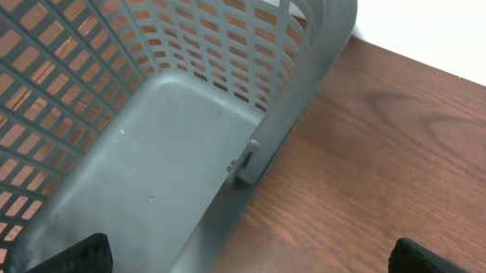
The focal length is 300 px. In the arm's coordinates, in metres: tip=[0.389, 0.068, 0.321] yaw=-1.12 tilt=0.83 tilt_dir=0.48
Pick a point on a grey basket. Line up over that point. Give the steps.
Grey basket: at (165, 68)
Where the gripper would land: (260, 262)
Offset right in the picture ≈ -0.141 m
Offset up in the picture ≈ 0.271 m
Picture right, in the arm's axes = (cos(yaw), sin(yaw)) = (cos(-1.12), sin(-1.12)) = (0.436, -0.900)
Picture up, in the arm's axes = (-sin(yaw), cos(yaw)) = (0.900, 0.436)
Move = offset right · picture right + offset up · picture up = -0.141 · (0.436, -0.900) + 0.271 · (0.900, 0.436) = (0.182, 0.245) m
New position = tip + move = (0.389, 0.068) + (0.182, 0.245) = (0.571, 0.313) m
Distance to move = √(0.182² + 0.245²) = 0.305 m
Lined up before the move (within 0.02 m)? 0.305 ≥ 0.02, so no
